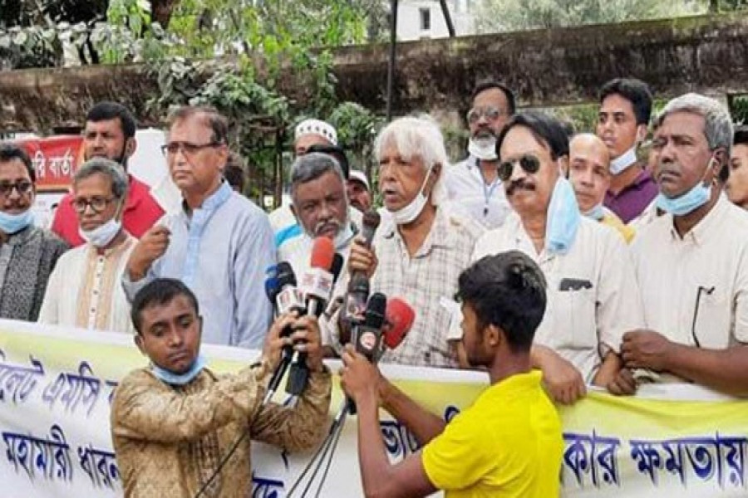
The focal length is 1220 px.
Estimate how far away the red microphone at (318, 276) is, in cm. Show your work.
Edge pixels: (325, 235), (311, 315)
True size across the line of sight ≈ 23.6 cm
Size in pixels = sqrt((325 - 311)^2 + (315 - 235)^2) = 81 px
Depth = focal length * true size / size in pixels = 1220 * 23.6 / 81 = 355.5 cm
